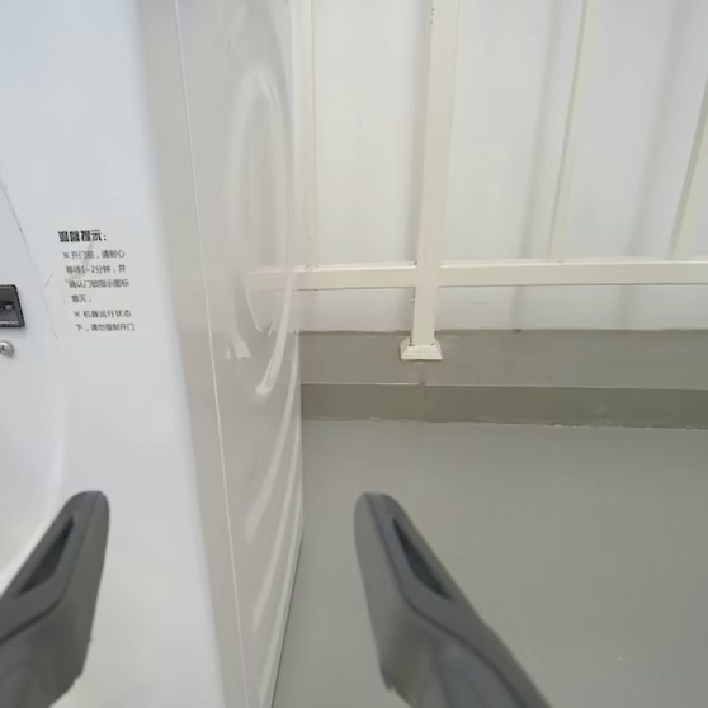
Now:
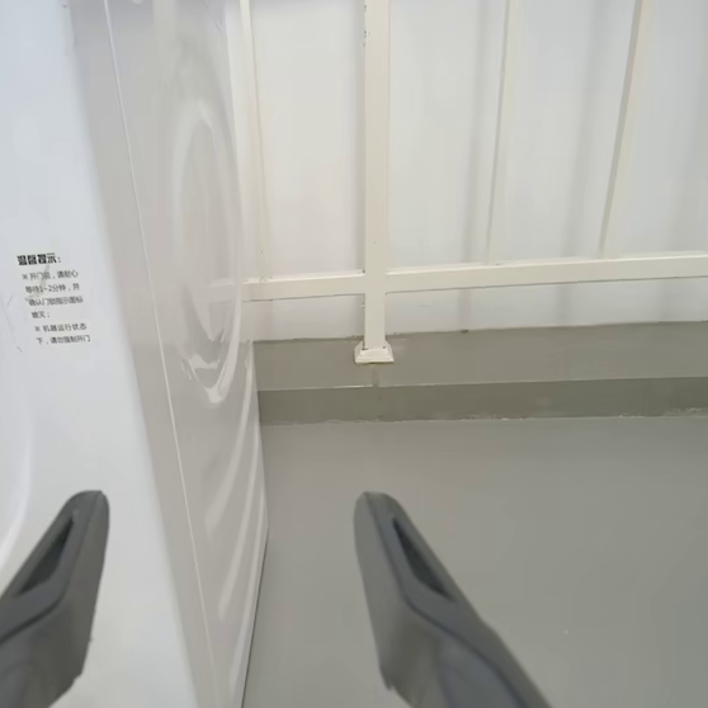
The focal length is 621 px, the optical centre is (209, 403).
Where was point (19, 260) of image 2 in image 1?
[60, 236]
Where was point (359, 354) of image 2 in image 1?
[406, 350]
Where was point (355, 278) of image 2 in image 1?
[406, 270]
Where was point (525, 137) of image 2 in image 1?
[596, 128]
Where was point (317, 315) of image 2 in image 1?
[363, 307]
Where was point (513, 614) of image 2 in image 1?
[563, 637]
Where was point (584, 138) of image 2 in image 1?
[659, 131]
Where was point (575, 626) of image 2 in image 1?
[630, 653]
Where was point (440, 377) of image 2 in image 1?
[490, 379]
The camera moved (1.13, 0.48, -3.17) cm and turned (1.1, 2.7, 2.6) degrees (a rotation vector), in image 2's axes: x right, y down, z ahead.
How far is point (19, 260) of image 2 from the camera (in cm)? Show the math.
Match in image 1: (60, 236)
Lens distortion: small
Corrected for the turn = (60, 236) rotated by (-1.1, -2.7, -2.6) degrees = (22, 254)
Parallax in y = 254 − 260 = -6 px, too small to triangulate
Estimated depth ≈ 29.2 cm
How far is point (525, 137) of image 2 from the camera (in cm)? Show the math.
Match in image 1: (596, 128)
Lens distortion: too large to triangulate
Estimated depth ≈ 96.4 cm
